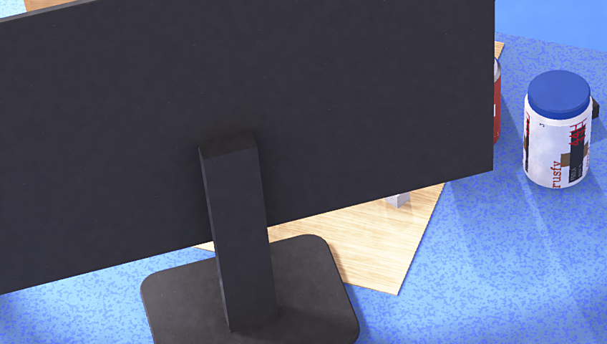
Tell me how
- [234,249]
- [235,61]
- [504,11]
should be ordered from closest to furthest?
1. [235,61]
2. [234,249]
3. [504,11]

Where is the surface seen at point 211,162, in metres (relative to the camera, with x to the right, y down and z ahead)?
(-0.090, -0.010, 1.730)

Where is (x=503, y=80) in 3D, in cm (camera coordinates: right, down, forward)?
(24.8, -11.3, 218.3)

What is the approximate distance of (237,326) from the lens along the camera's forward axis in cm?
191.3

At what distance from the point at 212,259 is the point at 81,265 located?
0.707 feet

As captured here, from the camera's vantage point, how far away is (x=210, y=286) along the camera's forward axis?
1.97m

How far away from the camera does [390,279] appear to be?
1.97 meters

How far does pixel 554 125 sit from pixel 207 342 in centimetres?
45.7

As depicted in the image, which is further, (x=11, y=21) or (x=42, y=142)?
(x=42, y=142)

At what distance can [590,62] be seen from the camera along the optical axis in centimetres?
219.5

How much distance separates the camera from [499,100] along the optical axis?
2.06 meters

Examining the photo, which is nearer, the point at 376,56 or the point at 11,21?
the point at 11,21

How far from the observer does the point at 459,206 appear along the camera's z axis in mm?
2041

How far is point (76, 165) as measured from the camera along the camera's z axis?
1.72m

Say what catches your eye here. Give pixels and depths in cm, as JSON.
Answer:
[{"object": "jar", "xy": [557, 129], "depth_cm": 197.4}]

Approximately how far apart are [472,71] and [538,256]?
0.30 m

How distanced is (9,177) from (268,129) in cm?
25.9

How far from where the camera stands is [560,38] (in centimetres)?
343.1
